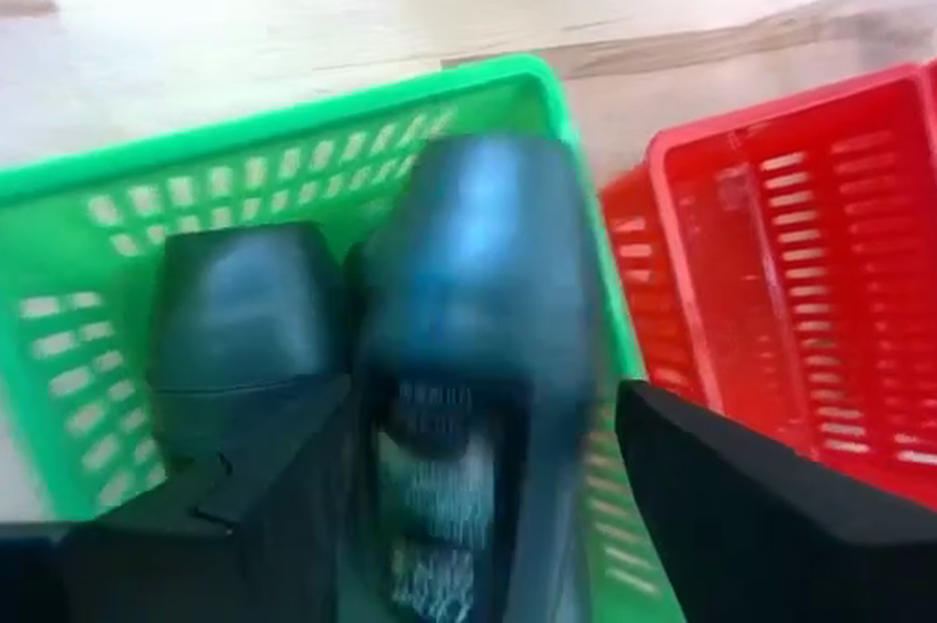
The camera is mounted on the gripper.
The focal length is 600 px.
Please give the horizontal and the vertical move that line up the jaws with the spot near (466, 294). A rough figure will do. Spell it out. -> Left: zero inches, then up: one inch
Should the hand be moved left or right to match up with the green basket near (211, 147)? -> Left
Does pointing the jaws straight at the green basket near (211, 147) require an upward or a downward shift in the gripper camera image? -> Up
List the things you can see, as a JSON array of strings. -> ["green basket", "red basket", "dark object with a printed label", "smaller dark object", "light wood-look surface", "black gripper fingers"]
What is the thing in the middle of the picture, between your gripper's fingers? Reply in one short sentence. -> It is a dark, glossy object with a printed label on its front.
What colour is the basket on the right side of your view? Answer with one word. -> Red
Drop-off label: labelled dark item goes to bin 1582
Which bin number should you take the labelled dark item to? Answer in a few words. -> Bin 1582
